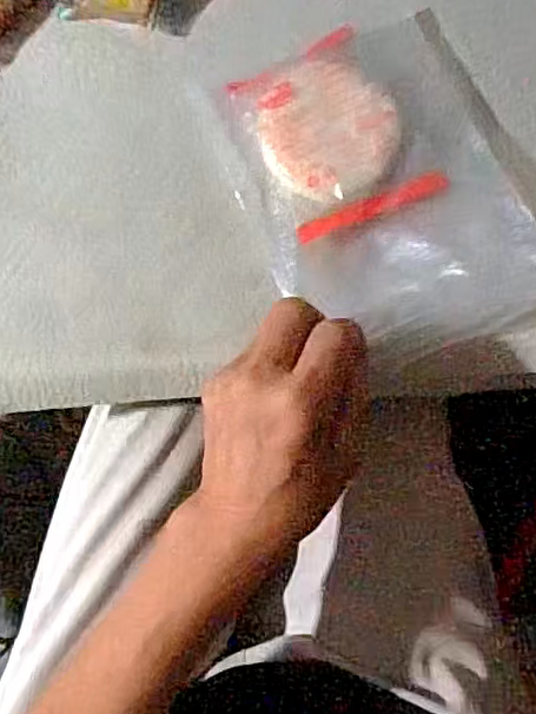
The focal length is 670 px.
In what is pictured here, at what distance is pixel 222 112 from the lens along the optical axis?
382mm

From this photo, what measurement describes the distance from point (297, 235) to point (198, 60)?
12.0 centimetres

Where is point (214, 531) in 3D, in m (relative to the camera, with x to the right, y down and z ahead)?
(-0.024, 0.080, 0.302)

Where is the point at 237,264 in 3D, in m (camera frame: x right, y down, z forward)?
(-0.017, -0.050, 0.368)

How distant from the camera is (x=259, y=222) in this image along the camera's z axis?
36.9 cm

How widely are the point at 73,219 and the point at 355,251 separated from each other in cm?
15.8

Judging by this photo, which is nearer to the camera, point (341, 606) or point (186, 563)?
point (186, 563)

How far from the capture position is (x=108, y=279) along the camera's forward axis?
0.369 meters

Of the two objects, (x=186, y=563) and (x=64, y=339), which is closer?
(x=186, y=563)

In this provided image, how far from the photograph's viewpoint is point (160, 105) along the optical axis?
389 millimetres

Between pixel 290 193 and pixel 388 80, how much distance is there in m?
0.086

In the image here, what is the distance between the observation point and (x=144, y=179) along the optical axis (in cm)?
38.1

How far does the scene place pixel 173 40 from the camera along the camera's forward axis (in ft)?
1.291

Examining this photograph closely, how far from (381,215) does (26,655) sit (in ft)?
1.076

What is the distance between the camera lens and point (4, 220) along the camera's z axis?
374mm

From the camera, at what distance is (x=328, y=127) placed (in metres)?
0.371

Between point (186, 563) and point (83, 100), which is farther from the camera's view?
point (83, 100)

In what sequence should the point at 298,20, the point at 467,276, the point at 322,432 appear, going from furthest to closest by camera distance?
the point at 298,20, the point at 467,276, the point at 322,432

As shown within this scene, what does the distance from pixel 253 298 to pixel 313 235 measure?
0.047 m

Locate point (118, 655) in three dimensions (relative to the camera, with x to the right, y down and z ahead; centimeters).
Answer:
(-6.7, 13.3, 29.2)

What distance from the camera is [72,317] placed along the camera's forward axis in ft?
1.188

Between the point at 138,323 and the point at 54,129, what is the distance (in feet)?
0.419

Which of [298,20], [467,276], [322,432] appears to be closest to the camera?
[322,432]
